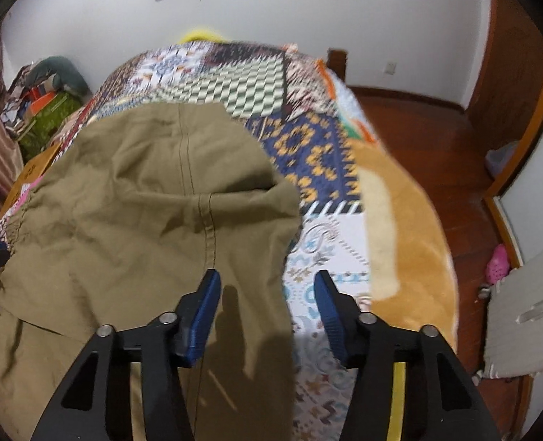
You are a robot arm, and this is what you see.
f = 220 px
Can you tell me whether the bedspread near [329, 256] or the spot at pixel [332, 165] is closer to the camera?
The bedspread near [329, 256].
Let me check the distance from the spot at pixel [332, 165] to the bedspread near [329, 256].
Approximately 8.0 cm.
How much farther from the camera is the spot at pixel [397, 145] than the spot at pixel [310, 224]?
Approximately 91.2 cm.
Which is nearer to the camera, would you say: the spot at pixel [115, 279] or the spot at pixel [258, 135]?
The spot at pixel [115, 279].
The spot at pixel [439, 118] — depth?
Approximately 119.8 cm.
